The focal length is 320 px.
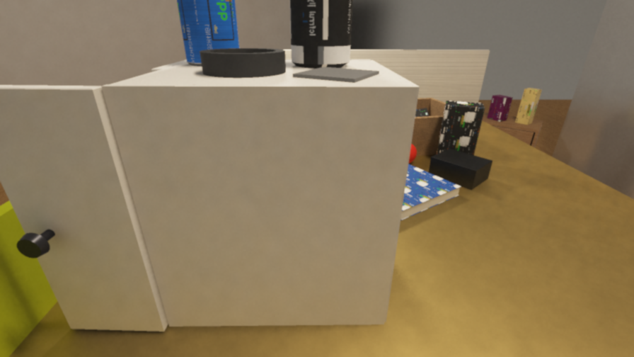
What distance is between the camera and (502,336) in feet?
1.35

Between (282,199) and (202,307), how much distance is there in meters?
0.20

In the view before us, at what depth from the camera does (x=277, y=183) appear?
0.33 metres

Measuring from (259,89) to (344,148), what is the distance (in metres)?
0.10

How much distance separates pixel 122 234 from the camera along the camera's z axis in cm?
34.7

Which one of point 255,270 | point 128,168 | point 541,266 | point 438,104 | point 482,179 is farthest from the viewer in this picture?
point 438,104

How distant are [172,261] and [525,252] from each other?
0.58m

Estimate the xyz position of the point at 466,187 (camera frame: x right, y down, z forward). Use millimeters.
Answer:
(372, 22, 786)

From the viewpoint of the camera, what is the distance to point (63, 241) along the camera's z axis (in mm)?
353

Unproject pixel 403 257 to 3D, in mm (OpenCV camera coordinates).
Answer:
(151, 138, 552)

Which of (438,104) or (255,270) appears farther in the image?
(438,104)

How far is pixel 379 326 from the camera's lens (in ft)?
1.39

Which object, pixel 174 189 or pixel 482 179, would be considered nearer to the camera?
pixel 174 189

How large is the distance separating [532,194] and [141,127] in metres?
0.83

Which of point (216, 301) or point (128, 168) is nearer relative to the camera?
point (128, 168)

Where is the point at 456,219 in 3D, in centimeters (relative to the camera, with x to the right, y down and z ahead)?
(29.2, 8.5, 66.2)

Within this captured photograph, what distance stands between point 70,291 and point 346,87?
0.41 m

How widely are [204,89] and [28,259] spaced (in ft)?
1.16

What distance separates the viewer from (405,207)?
0.66 m

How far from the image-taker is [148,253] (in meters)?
0.37

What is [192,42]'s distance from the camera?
1.358ft

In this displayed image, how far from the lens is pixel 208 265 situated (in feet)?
1.25

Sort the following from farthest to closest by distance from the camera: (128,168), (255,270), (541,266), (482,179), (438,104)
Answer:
(438,104) > (482,179) > (541,266) > (255,270) > (128,168)
